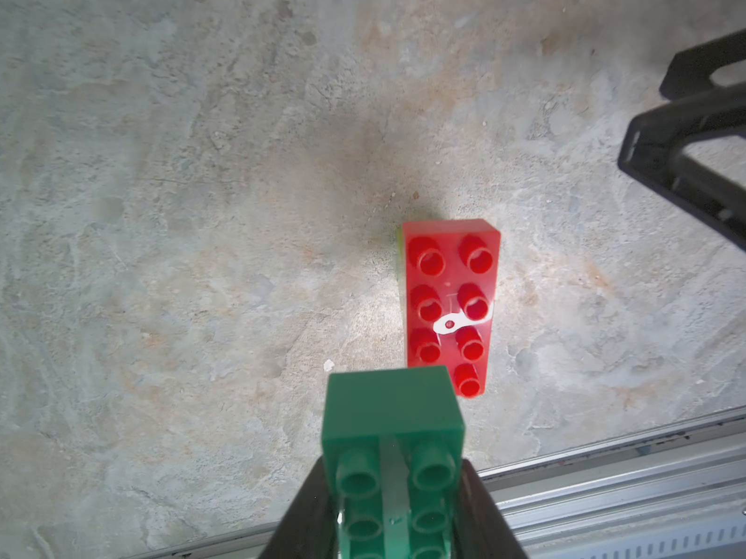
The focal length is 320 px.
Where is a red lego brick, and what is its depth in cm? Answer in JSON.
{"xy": [450, 251], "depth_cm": 10.5}
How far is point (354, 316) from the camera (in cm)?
19.3
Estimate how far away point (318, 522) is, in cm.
6.9
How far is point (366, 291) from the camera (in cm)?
18.6
